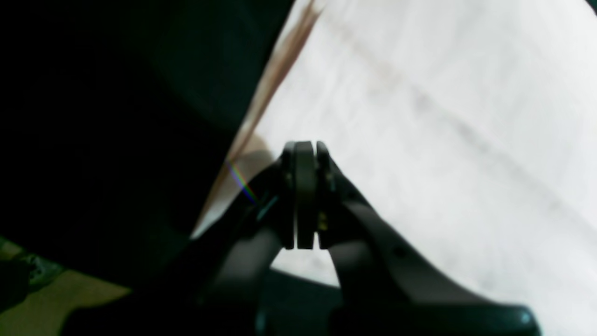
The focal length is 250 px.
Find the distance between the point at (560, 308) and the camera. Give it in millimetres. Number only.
221
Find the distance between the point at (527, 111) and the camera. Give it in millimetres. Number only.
201
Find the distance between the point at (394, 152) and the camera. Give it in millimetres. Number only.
177
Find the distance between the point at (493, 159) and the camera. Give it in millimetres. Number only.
196
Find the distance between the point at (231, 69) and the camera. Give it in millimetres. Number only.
150
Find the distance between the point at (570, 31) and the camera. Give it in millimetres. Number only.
210
